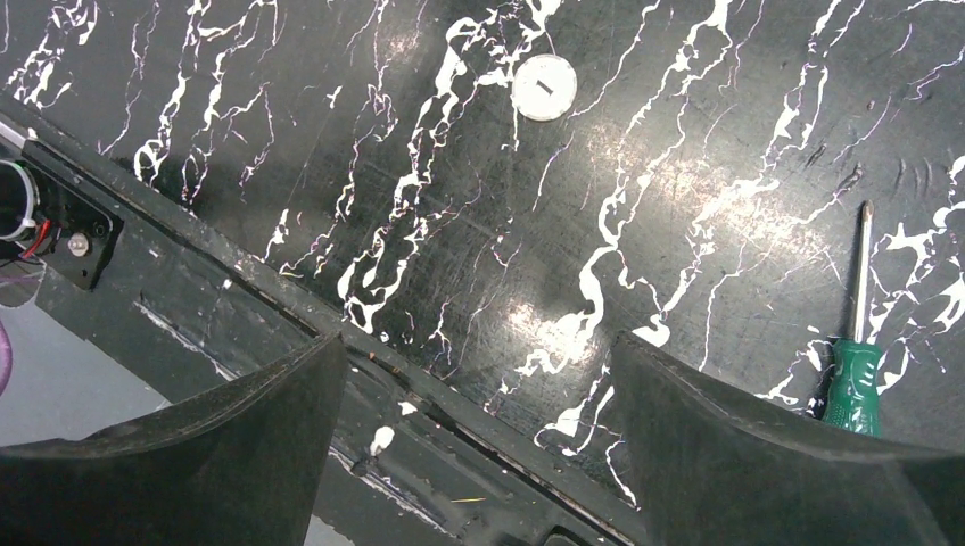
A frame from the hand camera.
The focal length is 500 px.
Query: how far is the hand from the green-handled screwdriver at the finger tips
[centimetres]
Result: 22.3 cm
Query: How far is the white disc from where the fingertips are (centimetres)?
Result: 20.6 cm
